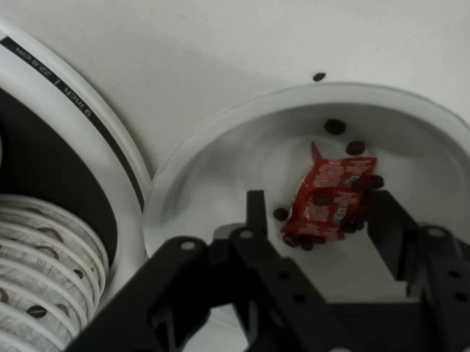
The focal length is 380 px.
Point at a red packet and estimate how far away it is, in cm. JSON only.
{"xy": [327, 200], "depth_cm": 20.5}
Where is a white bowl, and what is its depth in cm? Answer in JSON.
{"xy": [245, 153], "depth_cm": 20.4}
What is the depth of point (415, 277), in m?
0.117
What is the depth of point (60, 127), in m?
0.160
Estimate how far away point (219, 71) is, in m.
0.181
